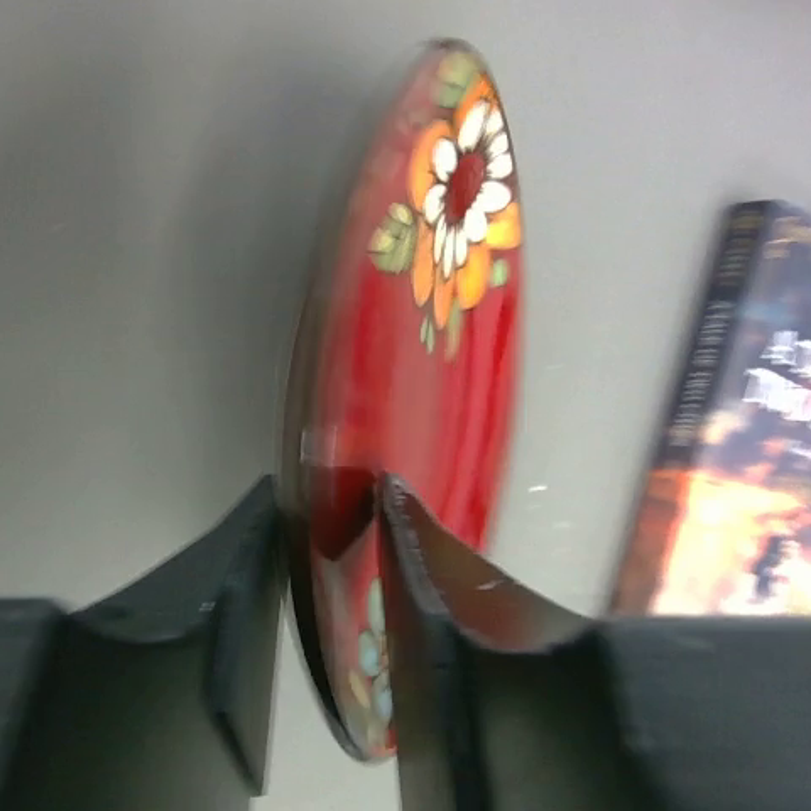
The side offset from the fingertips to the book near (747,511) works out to one hundred seventy-two millimetres to the right.
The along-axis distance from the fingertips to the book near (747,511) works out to sixty-one millimetres.
